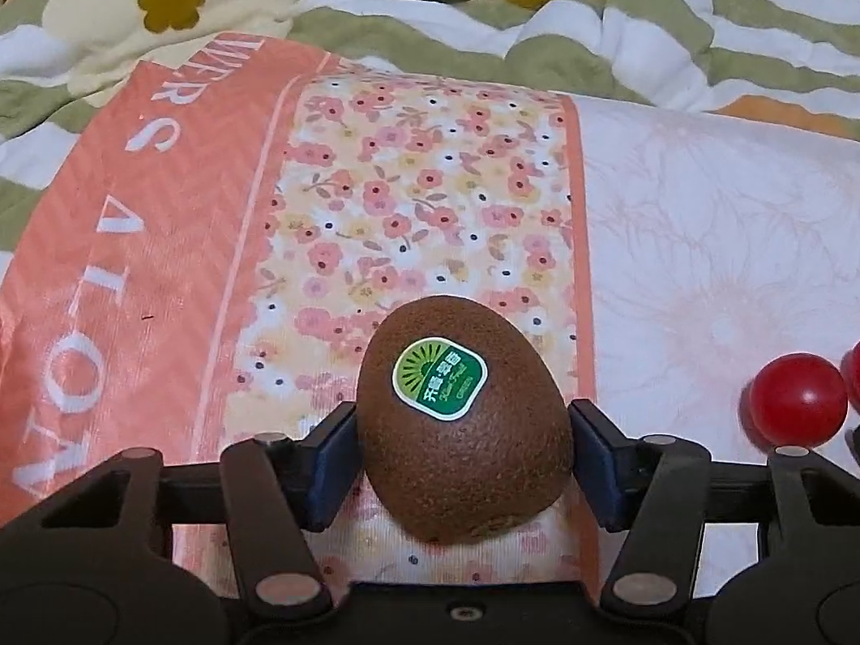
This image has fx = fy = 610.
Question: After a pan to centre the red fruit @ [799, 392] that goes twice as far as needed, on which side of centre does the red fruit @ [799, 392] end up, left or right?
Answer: Left.

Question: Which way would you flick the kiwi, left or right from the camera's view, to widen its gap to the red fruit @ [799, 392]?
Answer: Left.

